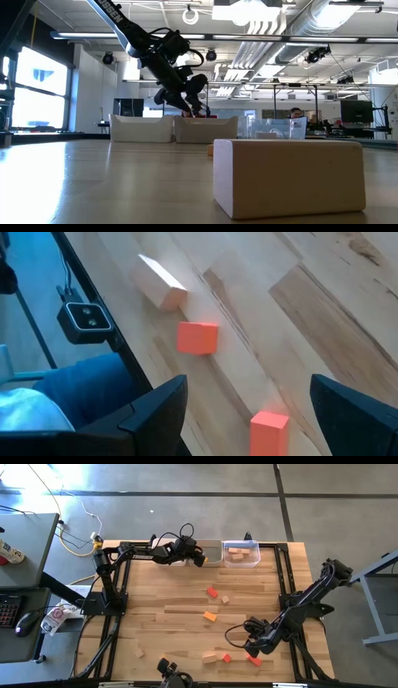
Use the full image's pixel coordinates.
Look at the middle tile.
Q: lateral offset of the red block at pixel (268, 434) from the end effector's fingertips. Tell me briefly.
2.3 centimeters to the right.

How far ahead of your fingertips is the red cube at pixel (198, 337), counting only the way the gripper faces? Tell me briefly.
11.9 centimeters forward.

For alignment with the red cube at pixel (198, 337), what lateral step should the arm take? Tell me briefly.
Looks like 4.1 centimeters to the left.

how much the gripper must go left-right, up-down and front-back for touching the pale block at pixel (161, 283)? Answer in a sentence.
Shift 8.2 centimeters to the left, 3.1 centimeters up and 15.3 centimeters forward.

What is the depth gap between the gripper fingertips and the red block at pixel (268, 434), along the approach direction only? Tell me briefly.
Looks like 6.2 centimeters.

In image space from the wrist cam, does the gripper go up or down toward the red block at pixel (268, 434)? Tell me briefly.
Down, toward the red block at pixel (268, 434).

